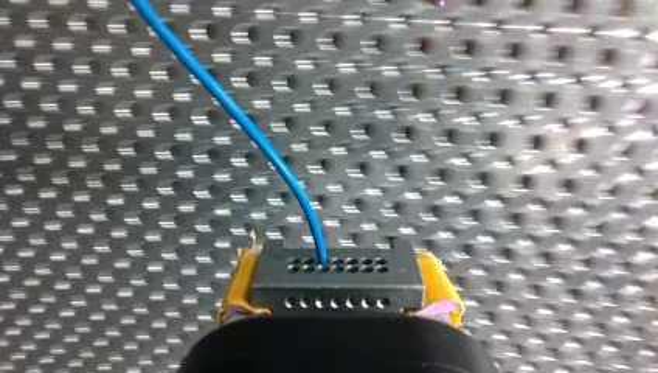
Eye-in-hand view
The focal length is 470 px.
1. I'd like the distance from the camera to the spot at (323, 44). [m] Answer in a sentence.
It's about 0.217 m away.
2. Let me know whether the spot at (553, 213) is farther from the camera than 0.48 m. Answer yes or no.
no
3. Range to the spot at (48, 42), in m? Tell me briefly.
Depth: 0.230 m.
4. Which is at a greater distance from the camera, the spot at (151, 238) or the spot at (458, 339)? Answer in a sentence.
I'd go with the spot at (151, 238).
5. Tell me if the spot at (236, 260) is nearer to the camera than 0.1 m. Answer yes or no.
no
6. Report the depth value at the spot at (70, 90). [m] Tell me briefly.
0.239 m, roughly.
